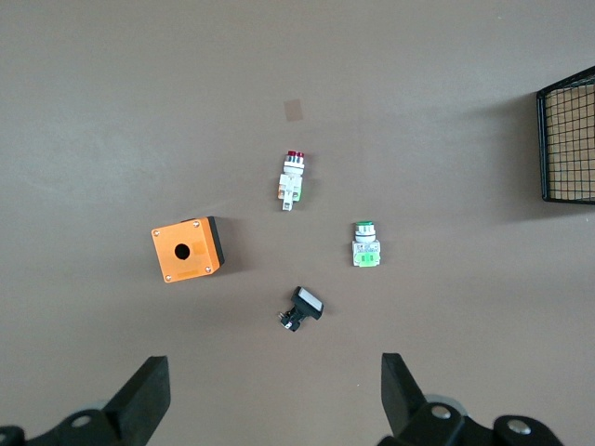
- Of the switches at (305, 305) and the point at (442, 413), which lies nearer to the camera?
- the point at (442, 413)
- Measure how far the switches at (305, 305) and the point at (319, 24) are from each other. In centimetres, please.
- 39.9 centimetres
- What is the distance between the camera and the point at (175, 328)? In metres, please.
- 0.573 metres
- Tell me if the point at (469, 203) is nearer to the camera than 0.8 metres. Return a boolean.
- true
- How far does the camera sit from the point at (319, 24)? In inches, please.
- 19.8 inches
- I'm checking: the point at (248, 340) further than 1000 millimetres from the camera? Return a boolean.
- false
